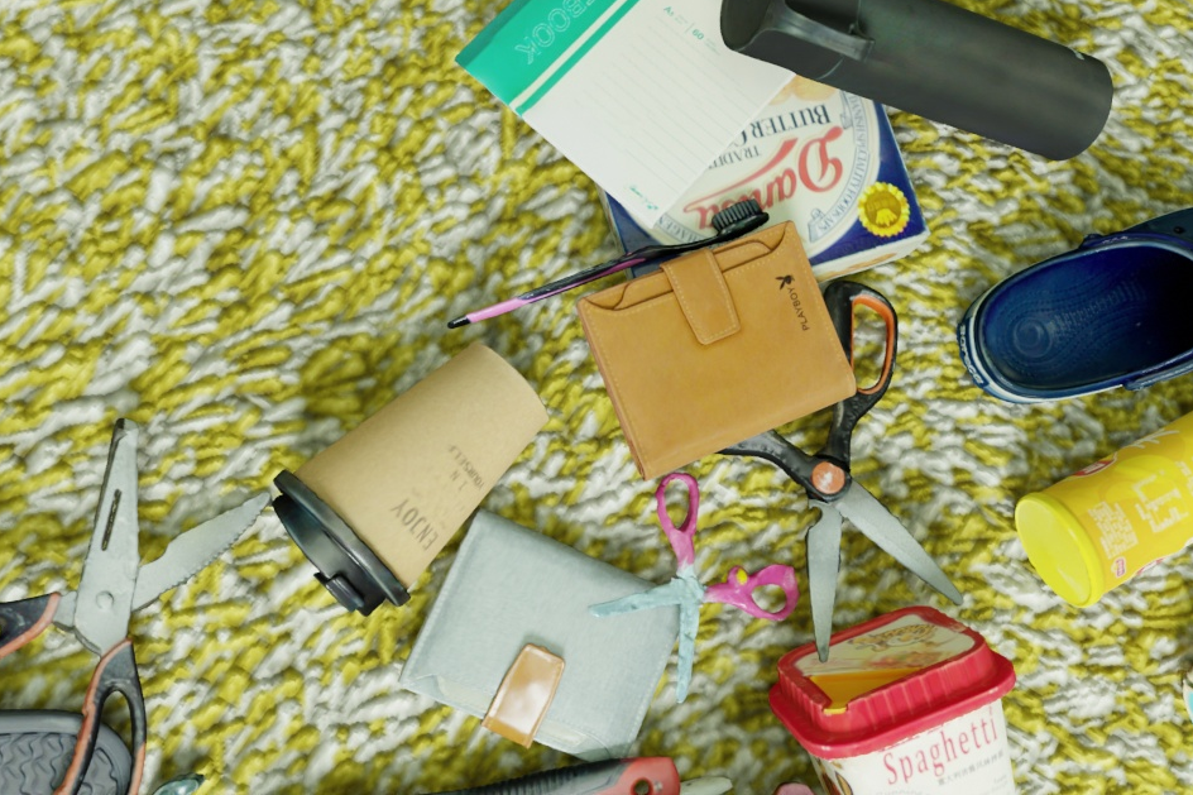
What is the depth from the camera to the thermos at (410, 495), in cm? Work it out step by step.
Opposite edges: (307, 560), (541, 401)
True size across the line of sight ≈ 14.9 cm
Size in the image = √((541 − 307)² + (560 − 401)²) = 283 px
Focal length ≈ 1160 px
Distance from the camera = focal length × true size ÷ size in the image = 1160 × 14.9 ÷ 283 = 61.1 cm
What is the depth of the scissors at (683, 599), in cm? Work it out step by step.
Opposite edges: (661, 478), (792, 612)
True size across the line of sight ≈ 10.4 cm
Size in the image = √((792 − 661)² + (612 − 478)²) = 187 px
Distance from the camera = focal length × true size ÷ size in the image = 1160 × 10.4 ÷ 187 = 64.5 cm
